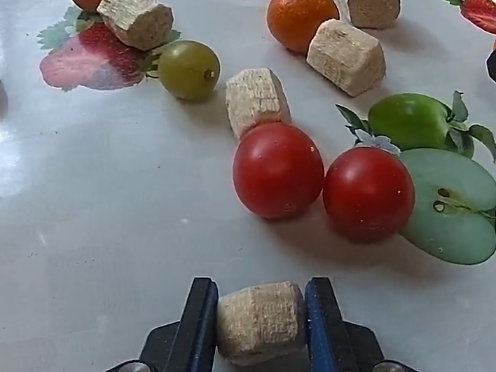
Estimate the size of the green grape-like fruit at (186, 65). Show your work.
True size: about 2.6 cm
Opposite edges: (176, 98), (195, 41)
Size in pixels = sqrt((195 - 176)^2 + (98 - 41)^2) = 60 px
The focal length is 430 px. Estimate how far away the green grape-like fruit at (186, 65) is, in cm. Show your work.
Depth = focal length * true size / size in pixels = 430 * 2.6 / 60 = 18.6 cm
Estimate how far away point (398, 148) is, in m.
0.179
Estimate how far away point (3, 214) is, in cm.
14.5
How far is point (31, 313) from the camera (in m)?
0.124
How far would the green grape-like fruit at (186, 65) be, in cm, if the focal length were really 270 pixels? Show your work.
Depth = focal length * true size / size in pixels = 270 * 2.6 / 60 = 11.7 cm
